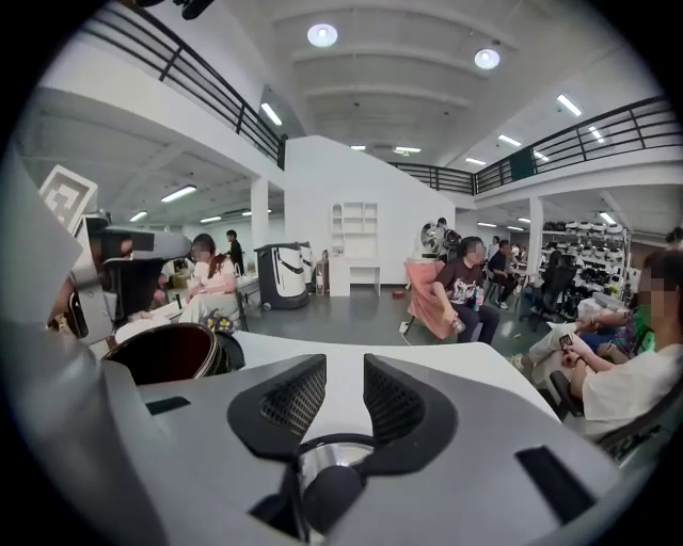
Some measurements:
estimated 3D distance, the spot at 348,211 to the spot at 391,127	5.06 meters.
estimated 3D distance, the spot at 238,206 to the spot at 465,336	6.87 meters.
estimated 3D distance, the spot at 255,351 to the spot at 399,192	3.74 meters.
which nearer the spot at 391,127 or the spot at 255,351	The spot at 255,351.
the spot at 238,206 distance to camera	4.91 meters.
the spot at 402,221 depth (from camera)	3.33 meters.
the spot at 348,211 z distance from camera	3.29 meters.
